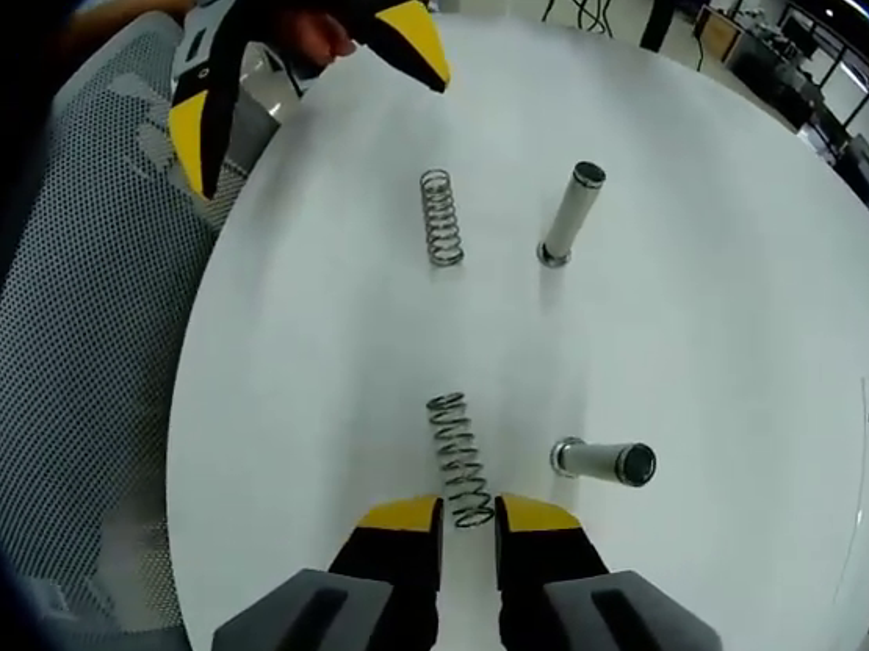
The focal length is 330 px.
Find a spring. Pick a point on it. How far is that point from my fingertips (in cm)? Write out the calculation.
Where the fingertips would meet: pixel (466, 508), depth ≈ 12.5 cm
Spring: pixel (459, 462), depth ≈ 12.4 cm
Forward = object depth - fingertip depth = 12.4 - 12.5 = -0.1 cm
Right of the fingertips ≈ -0.3 cm
Down from the fingertips ≈ -2.1 cm
Straight-line distance = √(forward² + right² + down²) = √((-0.1)² + (-0.3)² + (-2.1)²) = 2.1 cm
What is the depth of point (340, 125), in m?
0.182
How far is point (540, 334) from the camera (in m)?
0.139
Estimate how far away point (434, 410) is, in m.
0.130
